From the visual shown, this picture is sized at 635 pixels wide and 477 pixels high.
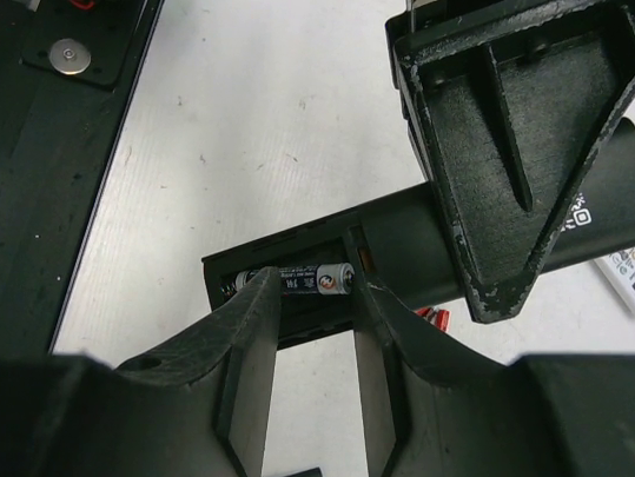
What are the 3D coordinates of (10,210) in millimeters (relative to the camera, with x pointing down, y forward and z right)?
(-21, 336, -223)

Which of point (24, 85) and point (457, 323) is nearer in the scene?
point (24, 85)

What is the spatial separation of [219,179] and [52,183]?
0.124m

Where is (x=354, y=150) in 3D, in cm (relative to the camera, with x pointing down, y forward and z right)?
(-8.1, 42.5, 3.4)

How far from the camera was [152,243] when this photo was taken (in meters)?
0.363

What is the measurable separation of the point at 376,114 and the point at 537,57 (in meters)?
0.314

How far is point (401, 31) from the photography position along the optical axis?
0.447ft

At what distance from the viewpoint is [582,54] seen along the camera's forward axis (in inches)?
5.14

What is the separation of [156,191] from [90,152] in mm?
57

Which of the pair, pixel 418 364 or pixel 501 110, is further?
pixel 501 110

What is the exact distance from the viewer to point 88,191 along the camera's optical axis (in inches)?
13.97

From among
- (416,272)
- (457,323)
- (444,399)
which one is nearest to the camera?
(444,399)

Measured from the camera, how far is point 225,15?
40.9cm

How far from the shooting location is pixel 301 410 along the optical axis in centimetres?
37.6

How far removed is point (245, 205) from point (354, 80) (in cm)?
16.3

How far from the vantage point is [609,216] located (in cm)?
13.5

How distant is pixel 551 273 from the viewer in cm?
47.0

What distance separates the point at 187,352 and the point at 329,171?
0.344 metres

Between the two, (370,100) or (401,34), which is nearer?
(401,34)

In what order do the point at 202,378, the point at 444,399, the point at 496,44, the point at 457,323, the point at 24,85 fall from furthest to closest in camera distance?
the point at 457,323, the point at 24,85, the point at 496,44, the point at 202,378, the point at 444,399

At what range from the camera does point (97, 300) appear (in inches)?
13.59

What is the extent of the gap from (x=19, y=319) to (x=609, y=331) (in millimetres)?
539

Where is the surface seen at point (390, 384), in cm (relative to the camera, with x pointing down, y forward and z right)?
(2.2, 6.9, 1.1)
